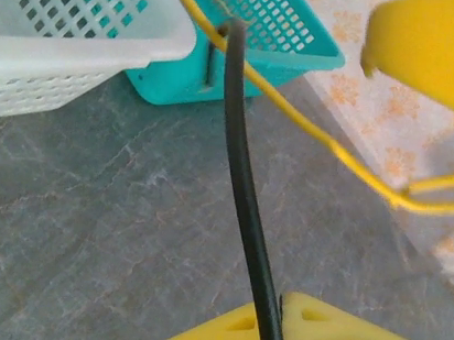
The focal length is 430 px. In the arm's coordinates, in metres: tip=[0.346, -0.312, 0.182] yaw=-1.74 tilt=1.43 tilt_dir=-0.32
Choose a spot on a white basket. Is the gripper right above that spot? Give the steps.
White basket: pixel (83, 11)
Where the gripper would land: below the image
Error right in the image ≈ -0.088 m
Error up in the image ≈ 0.234 m
Image right, in the arm's axes = (cos(yaw), sin(yaw)) = (cos(-1.74), sin(-1.74)) = (-0.168, -0.986)
Image up, in the arm's axes = (-sin(yaw), cos(yaw)) = (0.986, -0.168)
Move = error right × image right + error up × image up = -0.088 × (-0.168, -0.986) + 0.234 × (0.986, -0.168) = (0.246, 0.047) m
Target = tip + move = (0.346, -0.312) + (0.246, 0.047) = (0.592, -0.265) m
Distance to move = √(0.246² + 0.047²) = 0.250 m
Lined up (within 0.02 m)? 0.250 ≥ 0.02, so no
